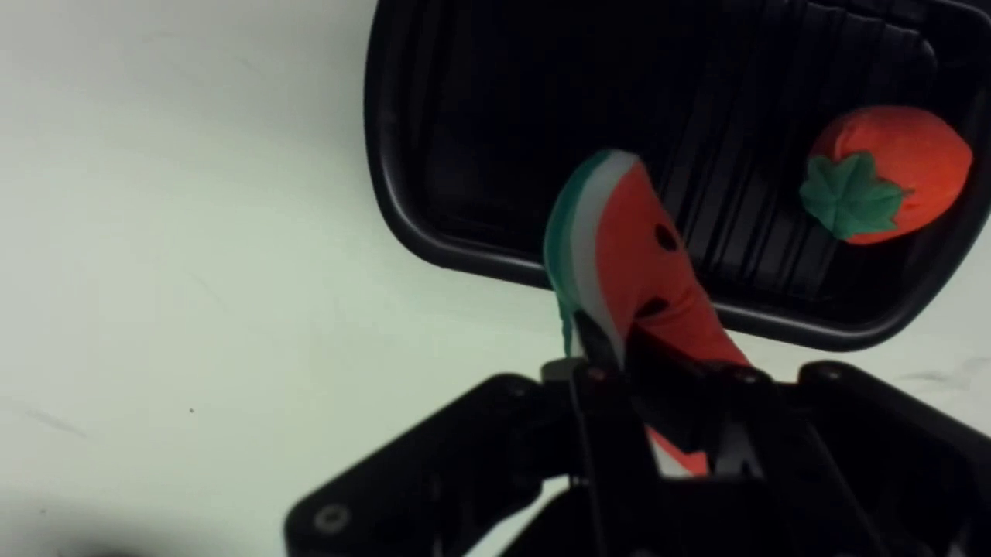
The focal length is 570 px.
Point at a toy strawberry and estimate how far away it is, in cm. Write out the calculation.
Position in the image: (913, 174)
Opposite edges: (829, 126), (935, 219)
Apparent size = √((935 − 829)² + (219 − 126)²) = 141 px
True size ≈ 5.2 cm
Depth = focal length × true size / apparent size = 570 × 5.2 / 141 = 21.0 cm
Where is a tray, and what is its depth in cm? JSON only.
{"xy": [464, 259], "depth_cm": 23.5}
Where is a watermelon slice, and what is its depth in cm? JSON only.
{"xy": [639, 240], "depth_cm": 16.7}
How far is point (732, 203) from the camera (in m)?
0.257
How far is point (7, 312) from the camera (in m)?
0.266
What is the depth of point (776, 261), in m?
0.264
